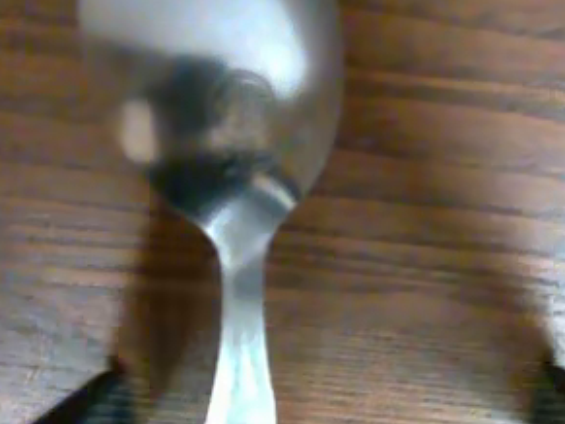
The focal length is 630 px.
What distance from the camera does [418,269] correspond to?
88mm

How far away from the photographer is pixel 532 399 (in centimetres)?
9.4

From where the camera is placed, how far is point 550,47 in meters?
0.073

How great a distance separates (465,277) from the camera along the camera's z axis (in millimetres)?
88

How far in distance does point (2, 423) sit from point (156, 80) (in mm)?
68

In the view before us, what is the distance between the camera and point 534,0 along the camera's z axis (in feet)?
0.233

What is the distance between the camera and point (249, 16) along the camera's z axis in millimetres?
66

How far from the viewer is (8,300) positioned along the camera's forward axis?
9.6 centimetres

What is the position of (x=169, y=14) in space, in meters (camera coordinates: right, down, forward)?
(-0.012, -0.021, 0.066)

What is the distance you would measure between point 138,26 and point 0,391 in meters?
0.066

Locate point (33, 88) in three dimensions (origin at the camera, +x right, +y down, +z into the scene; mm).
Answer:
(-31, -16, 82)

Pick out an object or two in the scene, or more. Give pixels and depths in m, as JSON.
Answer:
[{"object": "spoon", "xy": [216, 24], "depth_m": 0.066}]

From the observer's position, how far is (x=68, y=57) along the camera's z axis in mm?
80

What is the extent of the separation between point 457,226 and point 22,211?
5.9cm

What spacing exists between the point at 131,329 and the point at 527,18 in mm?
70
